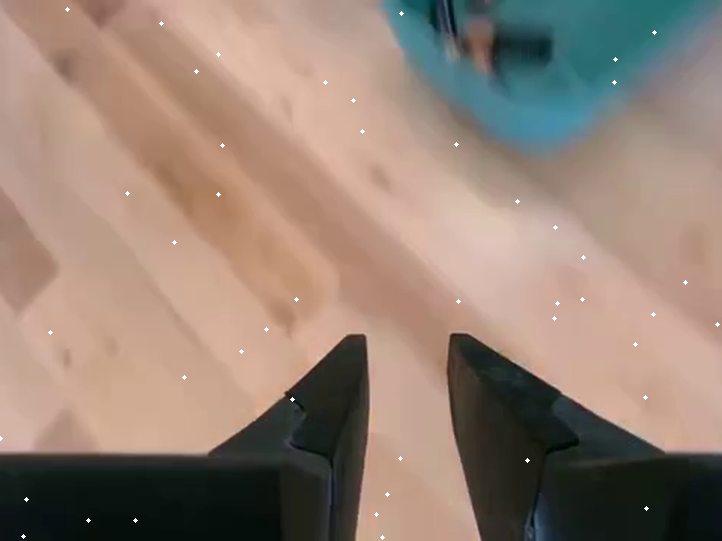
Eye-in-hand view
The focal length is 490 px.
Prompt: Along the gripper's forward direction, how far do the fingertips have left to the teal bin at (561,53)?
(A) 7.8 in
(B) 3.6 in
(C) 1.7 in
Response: A

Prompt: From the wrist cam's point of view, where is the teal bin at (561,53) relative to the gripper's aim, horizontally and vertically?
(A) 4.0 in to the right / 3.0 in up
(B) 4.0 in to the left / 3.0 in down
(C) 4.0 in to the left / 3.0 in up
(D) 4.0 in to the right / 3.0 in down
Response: A

